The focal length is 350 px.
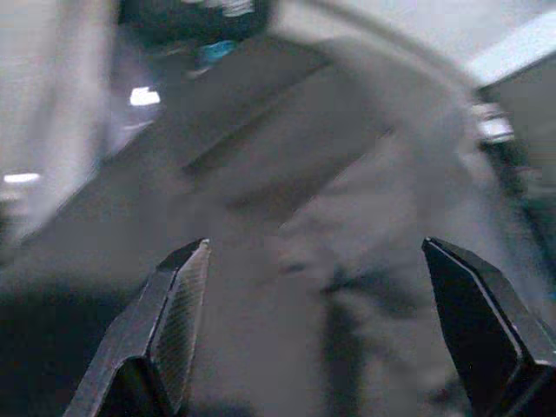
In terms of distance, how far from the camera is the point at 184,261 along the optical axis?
0.295 ft

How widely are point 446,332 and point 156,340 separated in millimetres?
73

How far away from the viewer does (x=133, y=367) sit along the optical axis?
66 mm

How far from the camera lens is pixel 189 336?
0.084 metres

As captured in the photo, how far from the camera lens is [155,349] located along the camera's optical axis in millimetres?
67

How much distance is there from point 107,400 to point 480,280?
8.0 centimetres

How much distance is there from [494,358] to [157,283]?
0.074 meters

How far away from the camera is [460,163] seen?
36.4cm

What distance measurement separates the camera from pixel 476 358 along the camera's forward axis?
0.259 ft

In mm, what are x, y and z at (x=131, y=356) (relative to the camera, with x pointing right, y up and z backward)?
(-28, -29, -66)

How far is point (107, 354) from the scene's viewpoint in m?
0.067

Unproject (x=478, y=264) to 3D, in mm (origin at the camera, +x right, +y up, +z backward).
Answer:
(49, -15, -87)

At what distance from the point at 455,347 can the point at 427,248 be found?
0.029 metres

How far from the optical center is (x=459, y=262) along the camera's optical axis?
0.289 ft

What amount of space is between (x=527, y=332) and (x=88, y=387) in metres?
0.082

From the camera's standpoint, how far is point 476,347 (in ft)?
0.260

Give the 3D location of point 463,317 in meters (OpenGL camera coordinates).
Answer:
(0.045, -0.027, -0.085)
